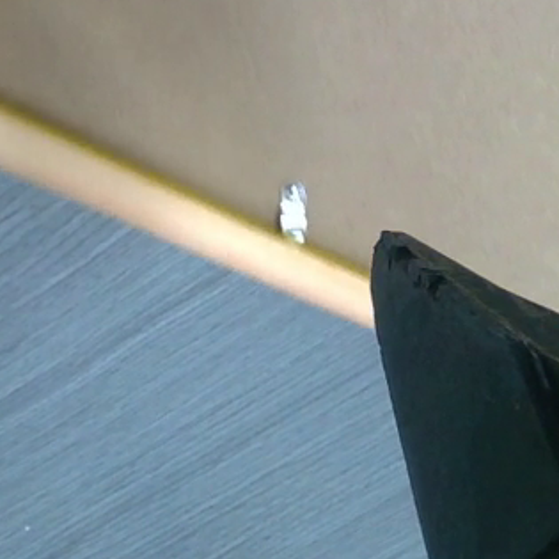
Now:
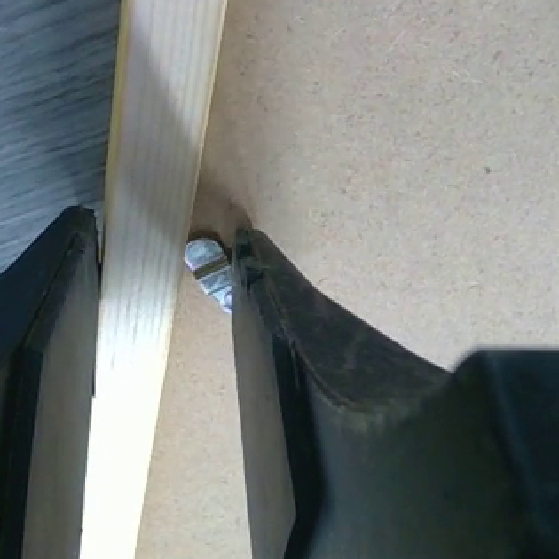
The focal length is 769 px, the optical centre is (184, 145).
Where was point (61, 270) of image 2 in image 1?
on the gripper
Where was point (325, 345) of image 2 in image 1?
on the gripper
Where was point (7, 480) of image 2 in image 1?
on the gripper
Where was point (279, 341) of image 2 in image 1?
on the gripper
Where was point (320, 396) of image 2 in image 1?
on the gripper
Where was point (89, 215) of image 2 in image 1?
on the gripper
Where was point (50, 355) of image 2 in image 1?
on the gripper
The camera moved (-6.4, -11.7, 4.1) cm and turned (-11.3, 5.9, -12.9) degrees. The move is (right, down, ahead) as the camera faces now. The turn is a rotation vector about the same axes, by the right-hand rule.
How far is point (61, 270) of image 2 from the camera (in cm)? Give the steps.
In image 1: it moves with the camera, so can't triangulate
Depth by eye ≈ 11.1 cm
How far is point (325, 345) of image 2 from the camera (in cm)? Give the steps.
In image 1: it moves with the camera, so can't triangulate
Depth by eye ≈ 8.5 cm
